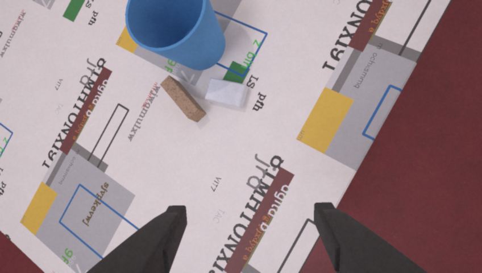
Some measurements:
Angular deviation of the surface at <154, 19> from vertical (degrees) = 8
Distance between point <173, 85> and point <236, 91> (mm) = 75
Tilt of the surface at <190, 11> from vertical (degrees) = 8
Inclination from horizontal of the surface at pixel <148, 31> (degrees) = 82
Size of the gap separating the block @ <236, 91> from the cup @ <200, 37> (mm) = 17
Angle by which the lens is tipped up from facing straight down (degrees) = 18
